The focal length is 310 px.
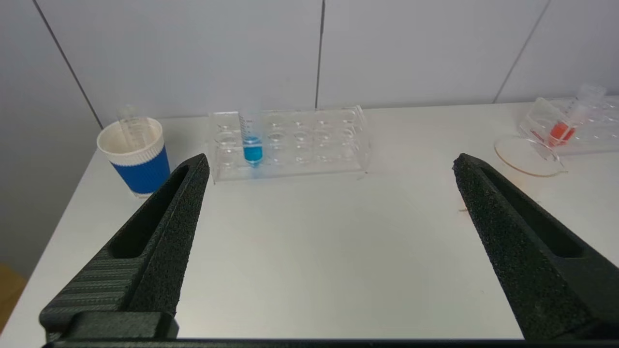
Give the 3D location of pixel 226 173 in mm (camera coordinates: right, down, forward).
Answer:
(-124, 3, 486)

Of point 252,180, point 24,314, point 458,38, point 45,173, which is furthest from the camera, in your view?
point 45,173

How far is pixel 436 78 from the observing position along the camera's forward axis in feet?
2.02

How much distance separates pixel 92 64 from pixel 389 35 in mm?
490

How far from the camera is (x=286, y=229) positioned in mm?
423

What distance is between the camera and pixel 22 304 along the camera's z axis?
0.34m

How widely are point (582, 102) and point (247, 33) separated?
549mm

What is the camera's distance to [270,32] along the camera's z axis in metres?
0.50

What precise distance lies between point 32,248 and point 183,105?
0.66 m

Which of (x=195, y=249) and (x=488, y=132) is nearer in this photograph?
(x=195, y=249)

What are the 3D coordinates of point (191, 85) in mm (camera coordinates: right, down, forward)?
(-202, -152, 549)

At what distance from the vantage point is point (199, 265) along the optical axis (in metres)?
0.38

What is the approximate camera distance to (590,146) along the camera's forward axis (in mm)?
557

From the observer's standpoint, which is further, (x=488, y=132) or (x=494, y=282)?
(x=488, y=132)

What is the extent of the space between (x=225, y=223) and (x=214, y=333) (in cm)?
14.2

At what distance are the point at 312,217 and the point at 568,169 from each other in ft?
1.49

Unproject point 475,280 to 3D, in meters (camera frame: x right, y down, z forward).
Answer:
(0.206, 0.132, 0.377)

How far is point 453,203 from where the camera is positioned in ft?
1.53

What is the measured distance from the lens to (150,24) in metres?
0.46

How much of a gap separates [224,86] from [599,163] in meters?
0.68

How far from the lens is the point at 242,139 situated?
45.5 cm

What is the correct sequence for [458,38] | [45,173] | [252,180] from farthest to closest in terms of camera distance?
[45,173] > [458,38] > [252,180]

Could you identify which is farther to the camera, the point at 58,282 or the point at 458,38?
the point at 458,38
